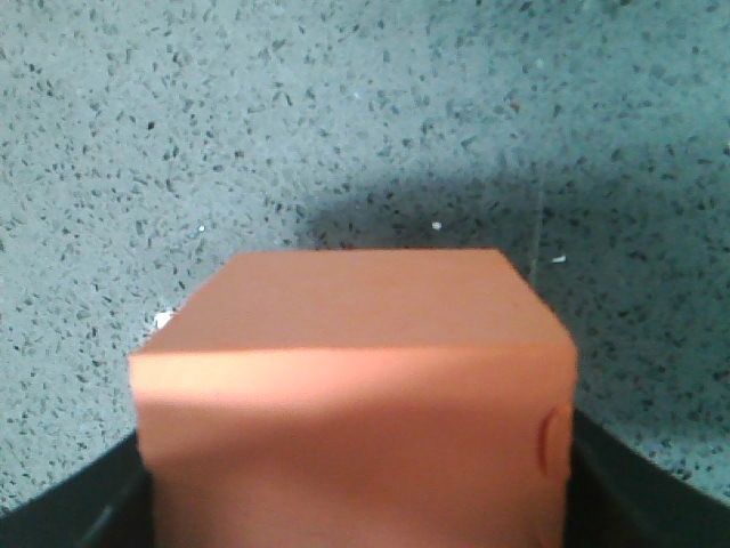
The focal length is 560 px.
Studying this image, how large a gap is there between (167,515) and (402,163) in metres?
0.10

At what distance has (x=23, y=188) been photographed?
0.17 meters

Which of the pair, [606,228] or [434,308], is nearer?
[434,308]

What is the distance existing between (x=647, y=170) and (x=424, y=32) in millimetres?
67

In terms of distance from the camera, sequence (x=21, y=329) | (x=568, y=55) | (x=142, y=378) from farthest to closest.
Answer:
1. (x=21, y=329)
2. (x=568, y=55)
3. (x=142, y=378)

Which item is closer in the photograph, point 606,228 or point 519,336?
point 519,336

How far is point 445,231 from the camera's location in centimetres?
15.2

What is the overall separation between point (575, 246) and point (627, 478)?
0.289 feet

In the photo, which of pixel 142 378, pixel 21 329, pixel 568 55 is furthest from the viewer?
pixel 21 329

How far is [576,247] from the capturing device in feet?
0.49

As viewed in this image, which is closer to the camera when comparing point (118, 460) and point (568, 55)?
point (118, 460)

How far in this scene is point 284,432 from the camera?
0.07m

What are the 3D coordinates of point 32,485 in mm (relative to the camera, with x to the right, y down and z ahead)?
(-103, 71, 178)

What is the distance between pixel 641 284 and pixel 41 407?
0.583 feet

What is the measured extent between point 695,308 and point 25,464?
20.1 cm

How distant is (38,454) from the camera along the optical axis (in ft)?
0.58

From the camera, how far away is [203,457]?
2.94 inches

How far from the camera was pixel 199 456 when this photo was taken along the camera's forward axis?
0.07 metres

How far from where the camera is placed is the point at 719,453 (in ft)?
0.49

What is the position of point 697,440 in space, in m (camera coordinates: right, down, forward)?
(0.089, 0.048, 0.150)

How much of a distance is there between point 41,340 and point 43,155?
0.181 feet

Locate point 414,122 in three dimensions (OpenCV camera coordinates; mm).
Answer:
(14, -37, 150)

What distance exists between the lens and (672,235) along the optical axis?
14.5 centimetres
